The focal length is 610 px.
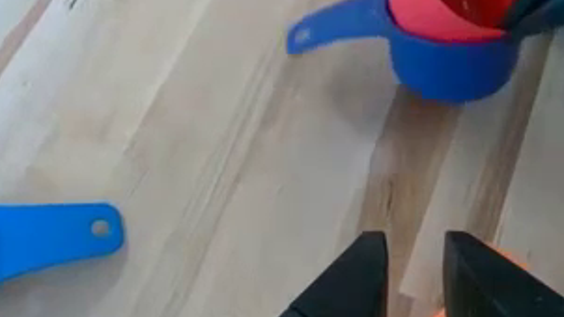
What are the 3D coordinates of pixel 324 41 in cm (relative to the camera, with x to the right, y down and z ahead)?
(2.5, -6.8, 35.2)

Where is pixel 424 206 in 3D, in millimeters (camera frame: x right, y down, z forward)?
(87, 29, 360)

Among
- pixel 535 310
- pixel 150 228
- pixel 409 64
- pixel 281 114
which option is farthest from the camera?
pixel 281 114

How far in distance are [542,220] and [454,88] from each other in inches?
4.11

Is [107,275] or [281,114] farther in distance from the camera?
[281,114]

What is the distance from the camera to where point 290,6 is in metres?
0.404

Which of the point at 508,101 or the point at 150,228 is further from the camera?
the point at 508,101

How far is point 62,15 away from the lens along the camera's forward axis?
0.399 m

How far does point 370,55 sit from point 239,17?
0.289ft

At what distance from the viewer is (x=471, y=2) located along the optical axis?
1.081ft

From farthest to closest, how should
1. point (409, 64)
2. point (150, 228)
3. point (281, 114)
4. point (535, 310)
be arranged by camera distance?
point (281, 114) → point (150, 228) → point (409, 64) → point (535, 310)

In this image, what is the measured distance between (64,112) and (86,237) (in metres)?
0.082

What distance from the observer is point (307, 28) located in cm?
35.3

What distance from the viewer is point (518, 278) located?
82mm

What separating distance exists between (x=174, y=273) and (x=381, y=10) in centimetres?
18.4

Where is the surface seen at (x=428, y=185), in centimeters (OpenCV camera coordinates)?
(9.0, 1.7, 36.4)

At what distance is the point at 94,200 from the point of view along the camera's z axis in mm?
360

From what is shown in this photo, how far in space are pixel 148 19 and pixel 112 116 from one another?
69 millimetres

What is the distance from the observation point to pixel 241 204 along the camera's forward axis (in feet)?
1.180

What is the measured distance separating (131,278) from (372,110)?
172 millimetres

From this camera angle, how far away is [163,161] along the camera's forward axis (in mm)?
368

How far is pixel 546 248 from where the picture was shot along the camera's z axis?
352 millimetres

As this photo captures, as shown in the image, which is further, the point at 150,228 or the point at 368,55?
the point at 368,55
